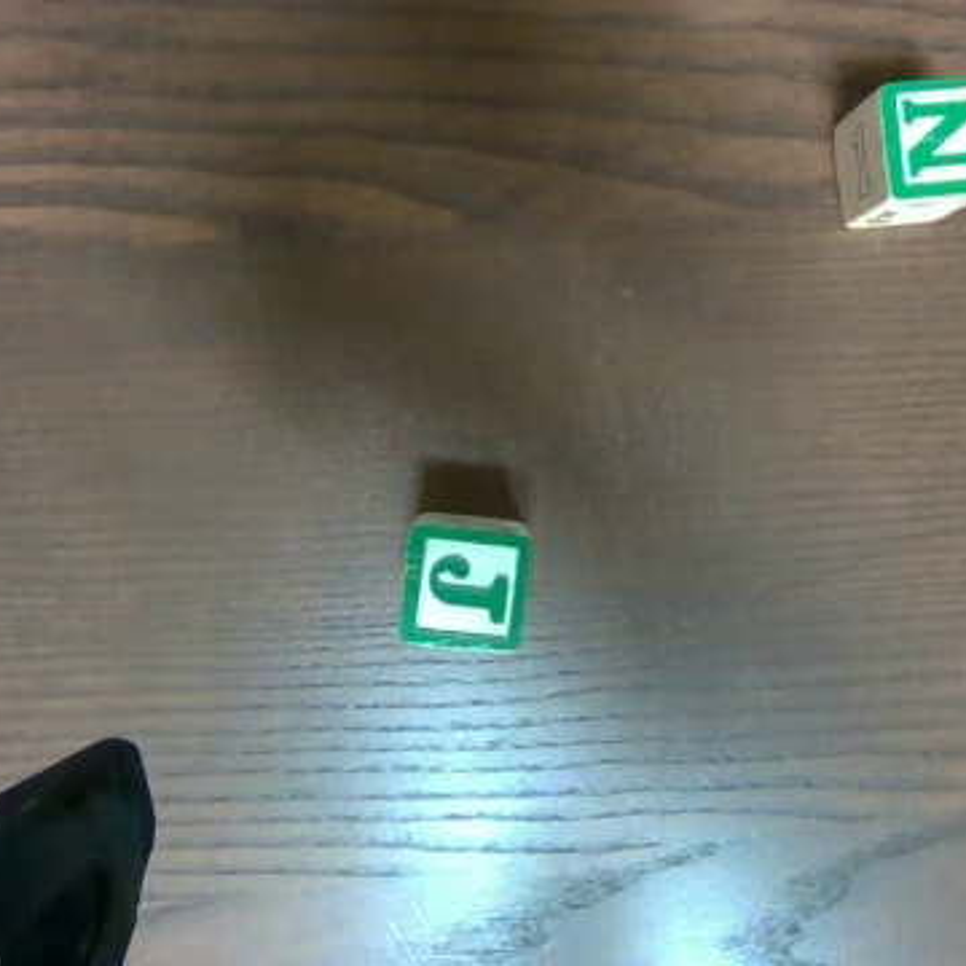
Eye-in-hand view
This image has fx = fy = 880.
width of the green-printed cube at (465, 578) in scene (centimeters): 3.0
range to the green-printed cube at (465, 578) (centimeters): 21.1
